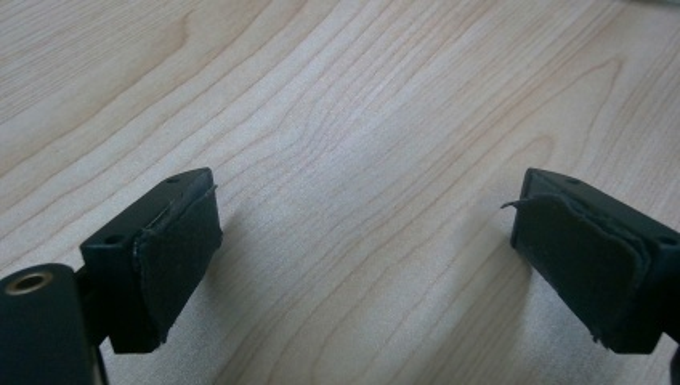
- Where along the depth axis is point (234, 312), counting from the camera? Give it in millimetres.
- Around 98 millimetres.
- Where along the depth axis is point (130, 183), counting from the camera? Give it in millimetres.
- Around 113 millimetres.
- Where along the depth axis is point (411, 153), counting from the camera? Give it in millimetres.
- Around 118 millimetres.
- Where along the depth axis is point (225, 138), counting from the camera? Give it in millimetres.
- Around 120 millimetres.
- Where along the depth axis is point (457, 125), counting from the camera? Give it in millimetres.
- Around 123 millimetres.
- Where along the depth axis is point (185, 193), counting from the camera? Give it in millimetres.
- Around 78 millimetres.
